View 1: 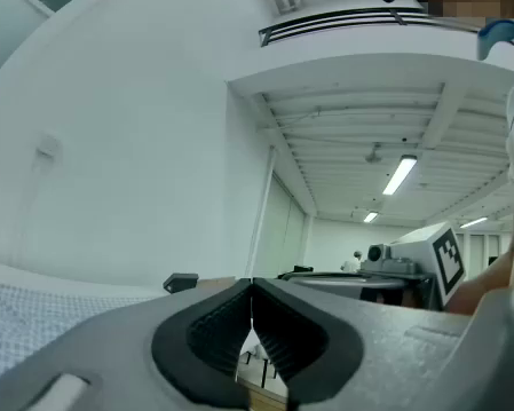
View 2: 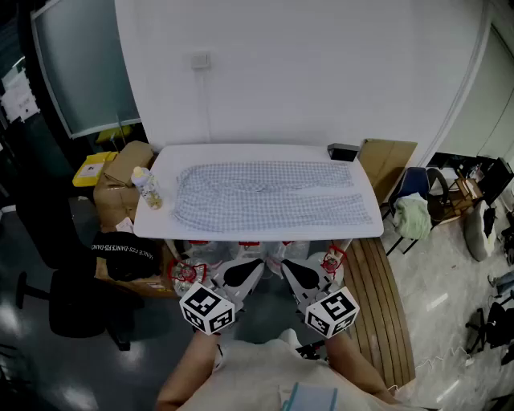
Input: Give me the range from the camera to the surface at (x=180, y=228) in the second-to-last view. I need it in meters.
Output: 1.12
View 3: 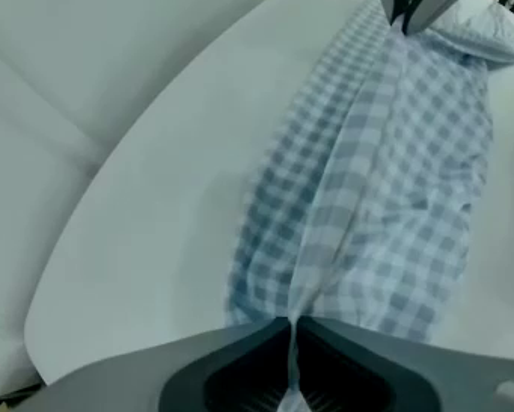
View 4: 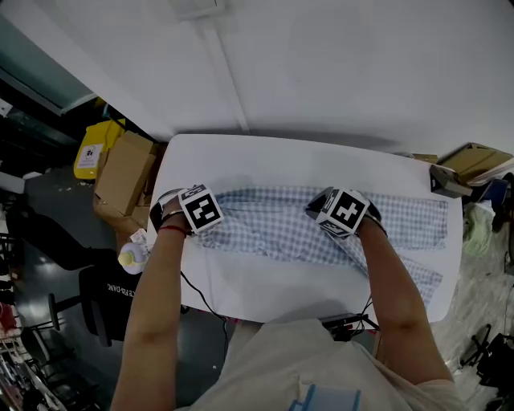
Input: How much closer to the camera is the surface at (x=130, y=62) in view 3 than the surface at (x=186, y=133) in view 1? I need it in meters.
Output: 0.81
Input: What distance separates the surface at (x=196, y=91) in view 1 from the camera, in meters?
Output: 1.08
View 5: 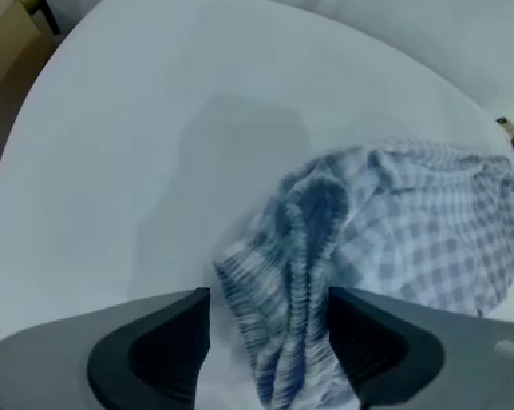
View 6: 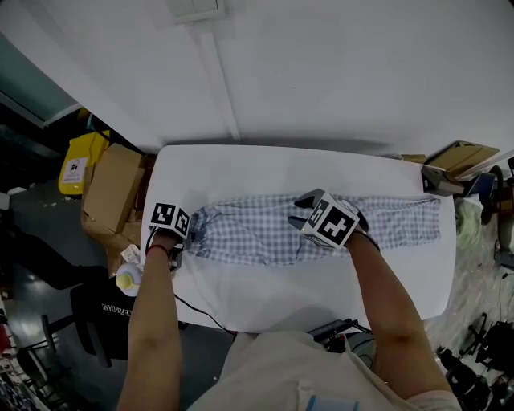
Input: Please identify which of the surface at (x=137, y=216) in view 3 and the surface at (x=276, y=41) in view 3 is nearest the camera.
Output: surface at (x=137, y=216) in view 3
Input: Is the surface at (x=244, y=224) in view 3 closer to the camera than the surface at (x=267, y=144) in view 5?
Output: nope
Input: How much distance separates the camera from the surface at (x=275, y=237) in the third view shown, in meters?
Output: 0.20
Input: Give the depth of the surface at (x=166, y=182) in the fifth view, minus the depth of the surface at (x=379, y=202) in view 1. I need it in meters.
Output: -3.65
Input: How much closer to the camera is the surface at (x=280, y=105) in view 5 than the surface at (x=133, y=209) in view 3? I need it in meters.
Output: 0.09
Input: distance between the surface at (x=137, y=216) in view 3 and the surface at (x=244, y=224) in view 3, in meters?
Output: 0.12
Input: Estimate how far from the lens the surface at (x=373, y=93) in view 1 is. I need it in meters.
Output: 1.37
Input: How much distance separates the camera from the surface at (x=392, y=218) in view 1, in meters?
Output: 4.29
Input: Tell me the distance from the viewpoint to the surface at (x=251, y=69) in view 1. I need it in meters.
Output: 1.28
